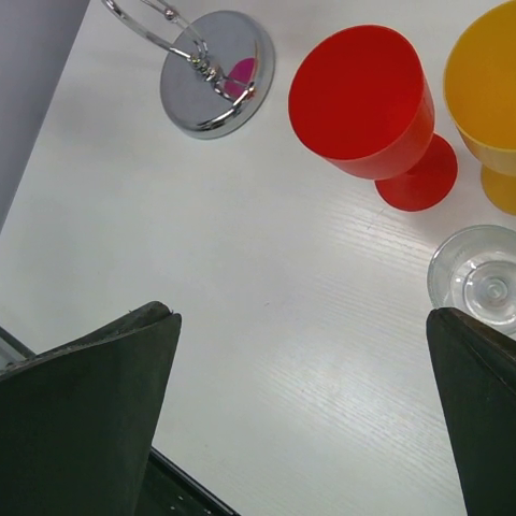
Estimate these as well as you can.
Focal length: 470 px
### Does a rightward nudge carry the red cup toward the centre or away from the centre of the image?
Away from the centre

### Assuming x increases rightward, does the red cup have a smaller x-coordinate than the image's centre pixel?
No

